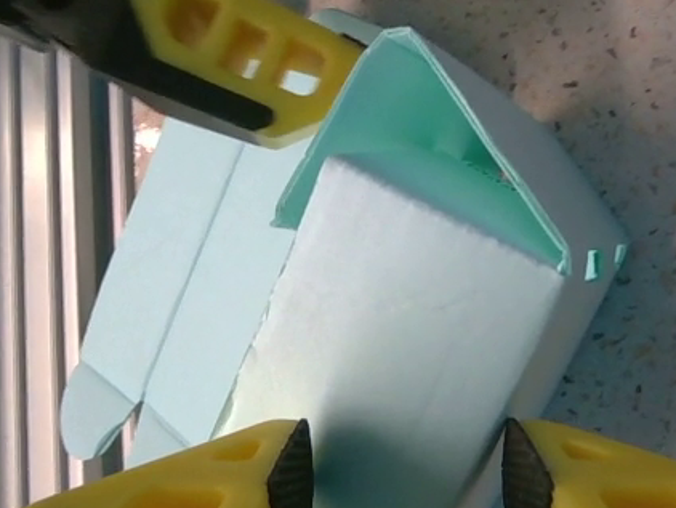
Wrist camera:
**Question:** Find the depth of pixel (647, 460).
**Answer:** about 0.073 meters

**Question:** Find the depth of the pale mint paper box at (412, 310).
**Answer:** about 0.090 meters

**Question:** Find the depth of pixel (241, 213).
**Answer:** about 0.239 meters

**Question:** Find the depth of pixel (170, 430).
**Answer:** about 0.257 meters

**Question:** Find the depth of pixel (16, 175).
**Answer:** about 0.321 meters

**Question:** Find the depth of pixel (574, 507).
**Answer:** about 0.064 meters

